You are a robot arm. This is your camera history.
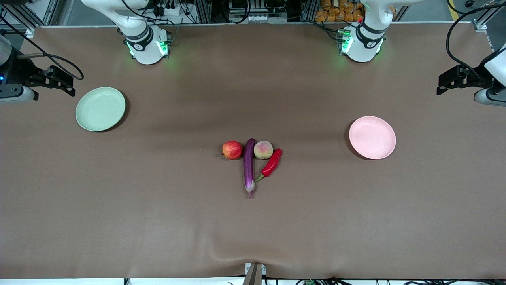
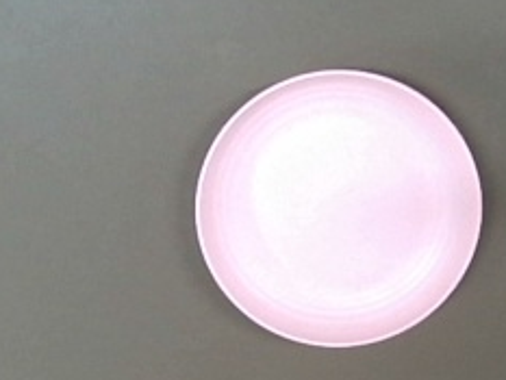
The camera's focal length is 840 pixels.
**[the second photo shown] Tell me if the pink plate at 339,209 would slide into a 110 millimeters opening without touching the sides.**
No.

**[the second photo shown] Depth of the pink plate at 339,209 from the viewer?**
605 millimeters.

